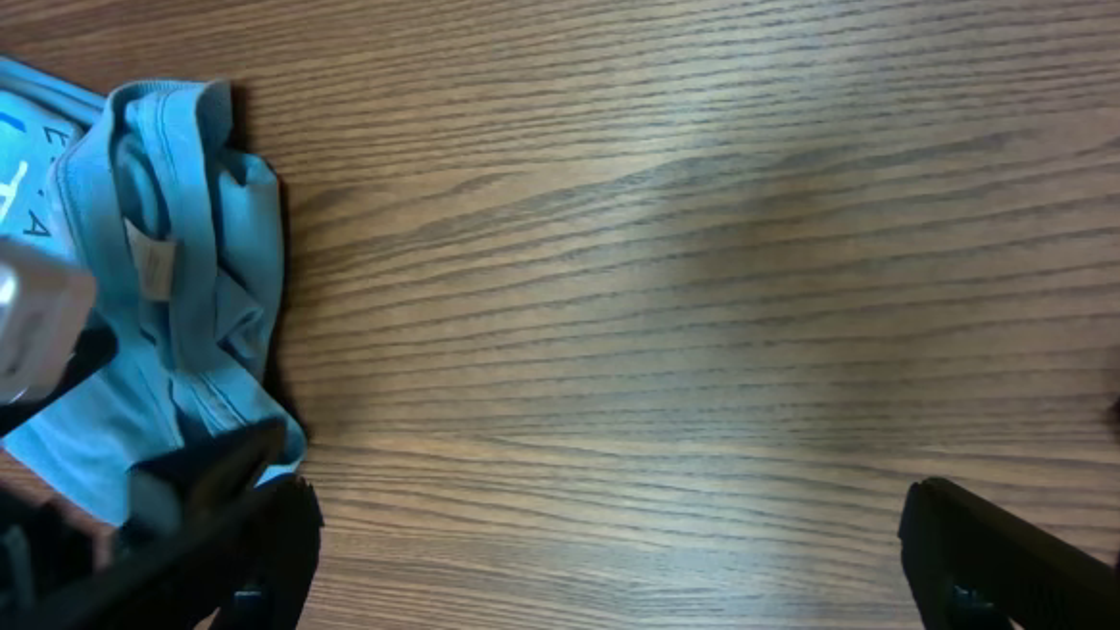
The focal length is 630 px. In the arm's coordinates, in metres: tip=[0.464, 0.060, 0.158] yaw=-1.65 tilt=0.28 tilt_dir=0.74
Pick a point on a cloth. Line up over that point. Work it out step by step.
Cloth: pixel (139, 198)
Spot straight below the gripper: (696, 275)
Gap right in the image: about -0.237 m
Gap up in the image: about 0.027 m
Image right, in the arm's axes = (cos(yaw), sin(yaw)) = (cos(-1.65), sin(-1.65)) = (-0.079, -0.997)
Image up, in the arm's axes = (-sin(yaw), cos(yaw)) = (0.997, -0.079)
Move = gap right * image right + gap up * image up = -0.237 * (-0.079, -0.997) + 0.027 * (0.997, -0.079) = (0.046, 0.234) m
New position = tip + move = (0.464, 0.060) + (0.046, 0.234) = (0.510, 0.294) m
Length of the move = sqrt(0.046^2 + 0.234^2) = 0.238 m
Lined up before the move (within 0.02 m)? 0.238 >= 0.02, so no
